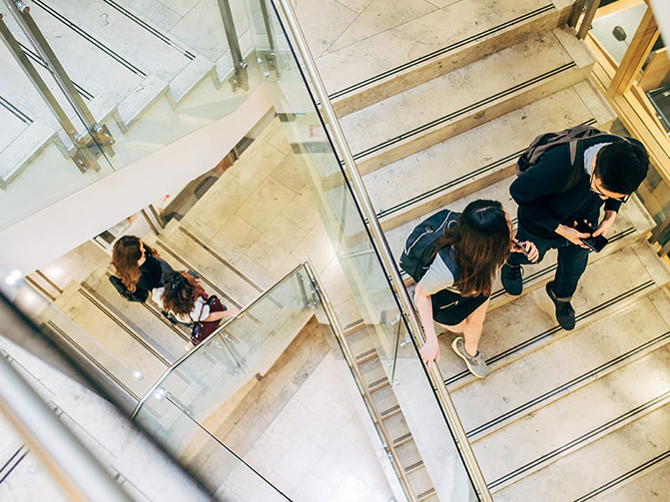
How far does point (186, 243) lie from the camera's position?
7.65 m

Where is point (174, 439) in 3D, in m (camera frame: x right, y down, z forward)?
(-0.78, 0.91, 2.94)

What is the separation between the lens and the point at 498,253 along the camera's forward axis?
282 cm

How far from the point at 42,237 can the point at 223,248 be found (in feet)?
11.5

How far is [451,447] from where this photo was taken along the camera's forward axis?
3.65m

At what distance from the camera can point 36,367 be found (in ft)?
5.86

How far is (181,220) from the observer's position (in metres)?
7.78

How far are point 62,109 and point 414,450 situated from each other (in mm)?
4293

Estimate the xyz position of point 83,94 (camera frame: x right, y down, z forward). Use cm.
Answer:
(-155, -97, 373)

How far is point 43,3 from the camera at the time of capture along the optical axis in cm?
358

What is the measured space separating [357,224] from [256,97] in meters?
1.57

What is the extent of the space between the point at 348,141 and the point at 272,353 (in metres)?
3.37

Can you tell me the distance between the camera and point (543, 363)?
4175 millimetres

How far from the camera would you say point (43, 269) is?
7.44 m

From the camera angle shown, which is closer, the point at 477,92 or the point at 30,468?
the point at 30,468

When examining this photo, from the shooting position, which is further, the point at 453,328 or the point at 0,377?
the point at 453,328

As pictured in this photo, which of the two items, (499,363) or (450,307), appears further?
(499,363)

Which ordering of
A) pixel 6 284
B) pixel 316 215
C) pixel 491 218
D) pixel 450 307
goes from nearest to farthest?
1. pixel 6 284
2. pixel 491 218
3. pixel 450 307
4. pixel 316 215

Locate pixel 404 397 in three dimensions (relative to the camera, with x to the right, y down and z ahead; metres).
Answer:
(0.52, 1.09, 4.48)

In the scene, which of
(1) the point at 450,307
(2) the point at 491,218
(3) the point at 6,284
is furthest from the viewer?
(1) the point at 450,307

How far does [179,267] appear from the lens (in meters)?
7.59

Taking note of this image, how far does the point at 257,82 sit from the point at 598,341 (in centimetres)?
311

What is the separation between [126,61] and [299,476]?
5094 millimetres
